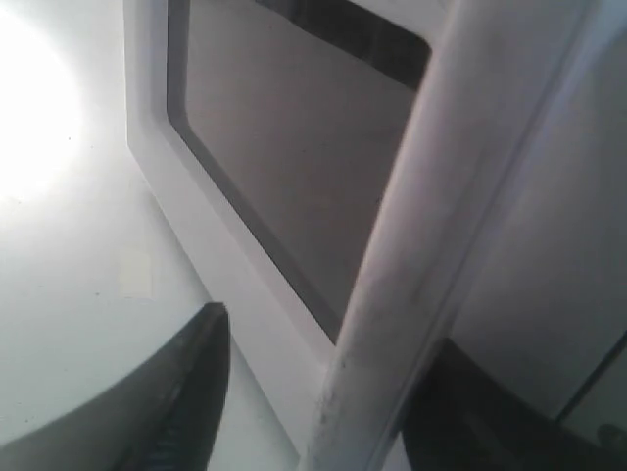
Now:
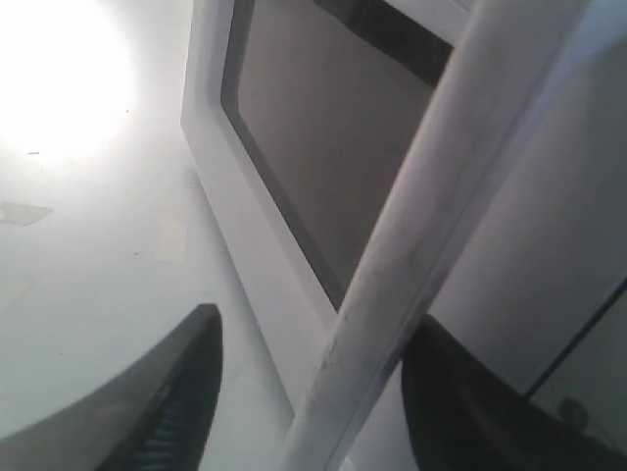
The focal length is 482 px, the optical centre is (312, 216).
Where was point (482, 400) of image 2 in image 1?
on the gripper
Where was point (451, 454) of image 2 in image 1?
on the gripper
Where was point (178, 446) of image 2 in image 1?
on the gripper
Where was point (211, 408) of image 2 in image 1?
on the gripper
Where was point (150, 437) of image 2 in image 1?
on the gripper
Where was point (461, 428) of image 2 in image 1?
on the gripper
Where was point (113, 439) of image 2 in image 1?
on the gripper
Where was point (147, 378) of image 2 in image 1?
on the gripper
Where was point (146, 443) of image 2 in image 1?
on the gripper
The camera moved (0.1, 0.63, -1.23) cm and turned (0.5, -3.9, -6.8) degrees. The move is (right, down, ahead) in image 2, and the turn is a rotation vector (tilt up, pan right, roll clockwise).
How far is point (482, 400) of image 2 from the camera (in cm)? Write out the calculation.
In image 1: it moves with the camera, so can't triangulate
Depth by eye ≈ 7.9 cm
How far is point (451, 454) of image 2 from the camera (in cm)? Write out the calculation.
In image 1: it moves with the camera, so can't triangulate
Depth by eye ≈ 8.3 cm
